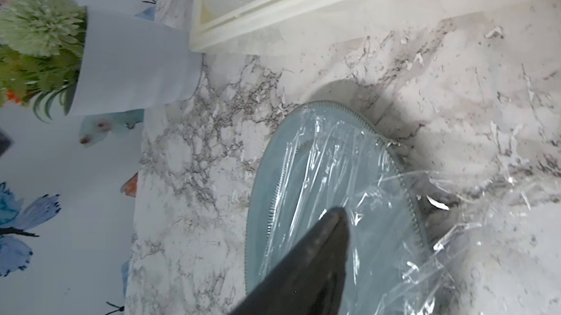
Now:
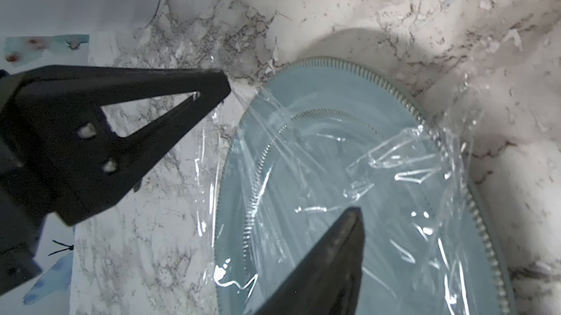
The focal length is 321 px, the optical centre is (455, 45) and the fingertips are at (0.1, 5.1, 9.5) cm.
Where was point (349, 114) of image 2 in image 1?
[329, 136]
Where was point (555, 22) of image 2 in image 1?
[438, 44]
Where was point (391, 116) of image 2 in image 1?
[352, 130]
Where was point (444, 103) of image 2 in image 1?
[385, 108]
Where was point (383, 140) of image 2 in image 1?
[349, 148]
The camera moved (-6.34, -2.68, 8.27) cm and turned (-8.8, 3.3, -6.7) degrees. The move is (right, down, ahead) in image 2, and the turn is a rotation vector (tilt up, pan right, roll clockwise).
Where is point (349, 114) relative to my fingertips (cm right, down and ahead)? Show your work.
In image 1: (329, 136)
Lens distortion: small
With the camera's turn undone = (329, 136) rotated by (8.8, -3.3, 6.7) degrees = (304, 70)
Shift in x = 304 - 349 = -45 px
Pixels from centre = 304 - 455 = -151 px
Depth = (focal length * move right - pixels from centre * move ahead) / shift = (321 * (-6.34) - (-151) * 8.27) / (-45) = (-2035.14 - (-1248.77)) / (-45) = -786.37 / (-45) = 17.5 cm
Right of the camera ≈ -5.8 cm
Down from the camera ≈ 3.5 cm
Offset = (right, down, depth) - fingertips = (-5.8, 3.5, 17.5) - (0.1, 5.1, 9.5) = (-5.9, -1.6, 8.0) cm
Between the fingers? no
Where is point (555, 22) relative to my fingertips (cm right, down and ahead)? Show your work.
In image 1: (438, 44)
Lens distortion: small
With the camera's turn undone = (438, 44) rotated by (8.8, -3.3, 6.7) degrees = (422, -9)
Shift in x = 422 - 555 = -133 px
Pixels from centre = 422 - 455 = -33 px
Depth = (focal length * move right - pixels from centre * move ahead) / shift = (321 * (-6.34) - (-33) * 8.27) / (-133) = (-2035.14 - (-272.91)) / (-133) = -1762.23 / (-133) = 13.2 cm
Right of the camera = (x - centre x) * depth / focal length = (555 - 455) * 13.2 / 321 = 4.1 cm
Down from the camera = (y - centre y) * depth / focal length = (22 - 45) * 13.2 / 321 = -0.9 cm
Offset = (right, down, depth) - fingertips = (4.1, -0.9, 13.2) - (0.1, 5.1, 9.5) = (4.0, -6.0, 3.7) cm
Between the fingers? no
